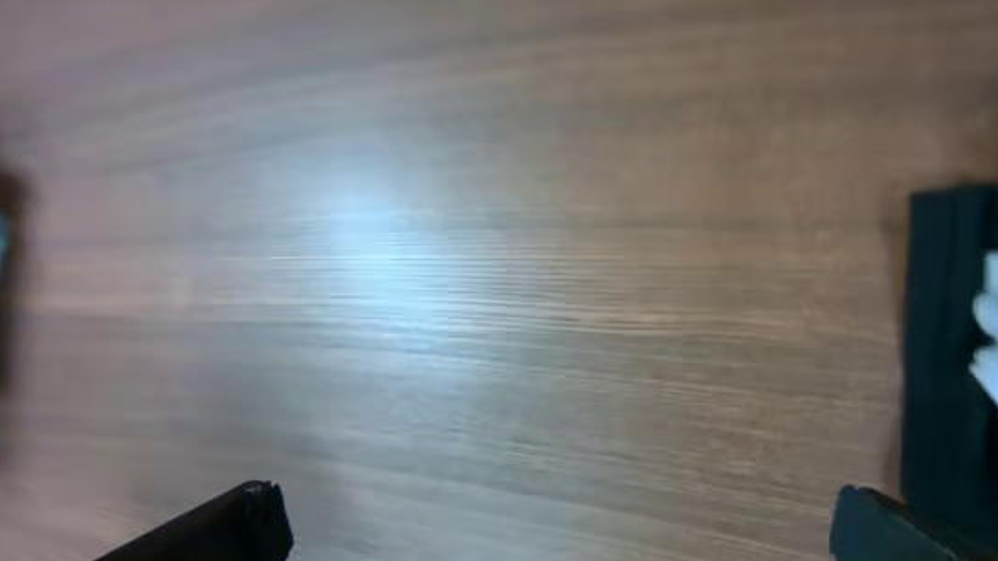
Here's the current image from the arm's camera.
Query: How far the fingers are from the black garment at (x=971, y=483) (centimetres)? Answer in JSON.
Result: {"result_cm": 20.3}
